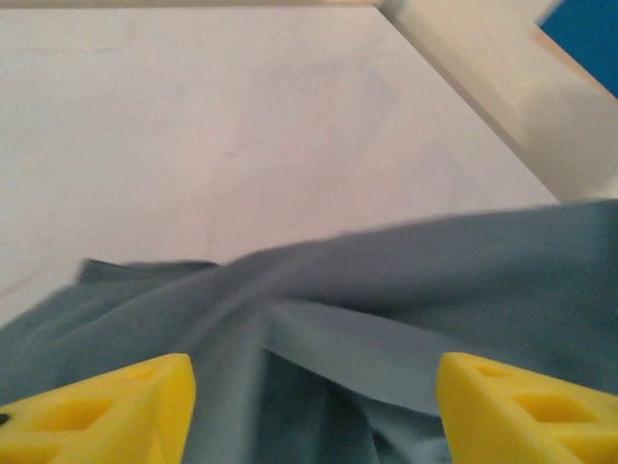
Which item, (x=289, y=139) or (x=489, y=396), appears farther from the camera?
(x=289, y=139)

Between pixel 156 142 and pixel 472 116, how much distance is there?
1.611 feet

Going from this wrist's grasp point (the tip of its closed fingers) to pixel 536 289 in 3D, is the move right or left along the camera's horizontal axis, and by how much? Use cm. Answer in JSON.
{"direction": "right", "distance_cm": 10.4}

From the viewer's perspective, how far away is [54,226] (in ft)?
0.904

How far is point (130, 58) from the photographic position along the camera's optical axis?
39.1 centimetres

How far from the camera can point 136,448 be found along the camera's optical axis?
6.7 centimetres

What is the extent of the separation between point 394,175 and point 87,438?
1.416 ft

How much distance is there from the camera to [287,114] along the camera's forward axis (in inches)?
17.24

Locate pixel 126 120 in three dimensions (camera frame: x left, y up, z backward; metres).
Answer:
(0.170, 0.103, -0.349)

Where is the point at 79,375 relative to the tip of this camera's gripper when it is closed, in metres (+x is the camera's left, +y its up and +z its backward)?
(0.128, -0.044, -0.114)

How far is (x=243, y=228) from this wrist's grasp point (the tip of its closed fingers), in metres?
0.253

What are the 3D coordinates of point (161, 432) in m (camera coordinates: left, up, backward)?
(0.030, -0.041, -0.077)

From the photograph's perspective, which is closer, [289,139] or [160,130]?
[160,130]

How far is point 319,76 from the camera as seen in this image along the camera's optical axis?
0.502 metres

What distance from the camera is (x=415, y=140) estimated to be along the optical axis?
1.678ft

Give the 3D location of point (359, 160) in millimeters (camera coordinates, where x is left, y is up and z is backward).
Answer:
(-59, 82, -445)

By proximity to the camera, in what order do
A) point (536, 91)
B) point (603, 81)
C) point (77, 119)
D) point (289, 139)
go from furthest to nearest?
point (536, 91) > point (603, 81) > point (289, 139) > point (77, 119)

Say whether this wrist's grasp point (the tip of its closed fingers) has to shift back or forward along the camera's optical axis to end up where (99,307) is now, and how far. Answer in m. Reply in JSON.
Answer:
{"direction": "forward", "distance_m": 0.150}

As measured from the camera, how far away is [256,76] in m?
0.452

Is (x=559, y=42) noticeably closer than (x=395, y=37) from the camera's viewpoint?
Yes

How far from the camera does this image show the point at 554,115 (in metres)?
0.601

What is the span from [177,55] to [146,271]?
0.868ft

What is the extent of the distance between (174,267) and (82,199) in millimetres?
90

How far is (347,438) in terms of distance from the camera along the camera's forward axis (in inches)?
9.26

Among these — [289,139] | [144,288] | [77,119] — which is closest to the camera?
[144,288]

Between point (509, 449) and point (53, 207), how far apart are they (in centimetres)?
31.9

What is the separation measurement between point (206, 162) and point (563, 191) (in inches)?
23.20
